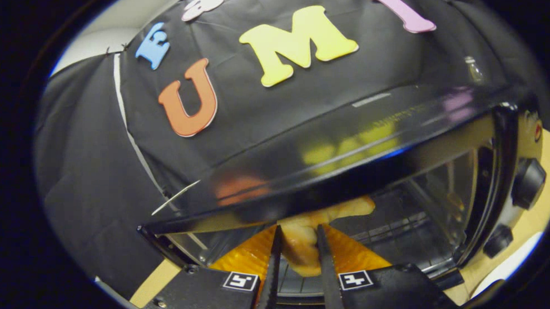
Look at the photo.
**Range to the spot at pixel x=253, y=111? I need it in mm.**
608 millimeters

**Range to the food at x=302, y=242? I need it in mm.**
117 millimeters

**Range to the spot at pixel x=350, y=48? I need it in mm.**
451 millimeters

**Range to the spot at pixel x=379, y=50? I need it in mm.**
417 millimeters

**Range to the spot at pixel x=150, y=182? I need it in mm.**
784 millimeters

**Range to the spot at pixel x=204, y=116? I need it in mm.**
674 millimeters

